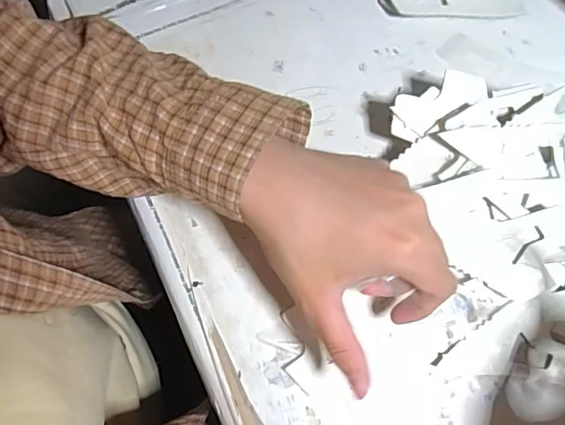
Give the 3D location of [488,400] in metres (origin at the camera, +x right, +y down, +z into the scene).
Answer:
(0.125, 0.114, 0.302)

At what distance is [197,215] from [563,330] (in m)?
0.236

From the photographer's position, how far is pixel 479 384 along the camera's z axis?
30.3 cm

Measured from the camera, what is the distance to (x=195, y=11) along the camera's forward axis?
36.4cm

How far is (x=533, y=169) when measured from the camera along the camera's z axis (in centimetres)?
31.2

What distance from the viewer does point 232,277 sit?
0.316m

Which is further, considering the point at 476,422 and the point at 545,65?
the point at 545,65

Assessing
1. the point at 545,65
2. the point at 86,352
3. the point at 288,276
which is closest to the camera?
the point at 288,276

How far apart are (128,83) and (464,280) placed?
226 mm

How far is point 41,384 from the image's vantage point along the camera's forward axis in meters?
0.233

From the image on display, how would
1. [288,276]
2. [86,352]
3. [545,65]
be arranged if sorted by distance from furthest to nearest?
[545,65] > [86,352] > [288,276]

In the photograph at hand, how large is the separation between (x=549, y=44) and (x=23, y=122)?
343 millimetres

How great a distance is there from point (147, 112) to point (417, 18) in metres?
0.208

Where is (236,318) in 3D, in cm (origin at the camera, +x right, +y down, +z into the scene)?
(-2.8, 6.6, 31.0)

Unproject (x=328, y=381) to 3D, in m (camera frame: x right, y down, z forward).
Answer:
(0.027, 0.102, 0.299)

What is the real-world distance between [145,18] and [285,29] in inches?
3.79

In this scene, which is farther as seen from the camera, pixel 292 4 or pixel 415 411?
pixel 292 4

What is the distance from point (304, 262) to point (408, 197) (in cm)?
5.9

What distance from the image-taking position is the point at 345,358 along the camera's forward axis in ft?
0.818

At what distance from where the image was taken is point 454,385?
0.303 m

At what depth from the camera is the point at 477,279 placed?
12.21 inches

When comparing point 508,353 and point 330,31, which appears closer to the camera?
point 508,353

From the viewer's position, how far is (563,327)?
0.306 metres
